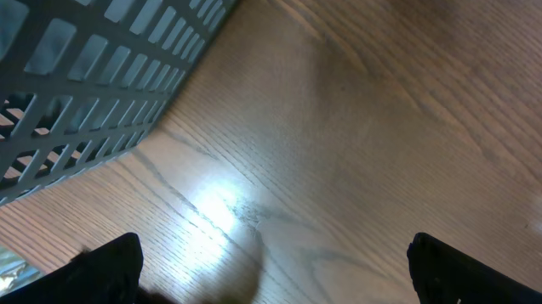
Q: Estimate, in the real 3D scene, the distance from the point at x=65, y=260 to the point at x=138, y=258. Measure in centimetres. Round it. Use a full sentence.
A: In the real scene, the point at x=65, y=260 and the point at x=138, y=258 are separated by 37 cm, point to point.
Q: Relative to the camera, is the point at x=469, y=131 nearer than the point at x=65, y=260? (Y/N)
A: Y
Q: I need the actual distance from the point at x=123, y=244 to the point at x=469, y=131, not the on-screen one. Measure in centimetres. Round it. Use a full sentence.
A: The actual distance between the point at x=123, y=244 and the point at x=469, y=131 is close to 35 cm.
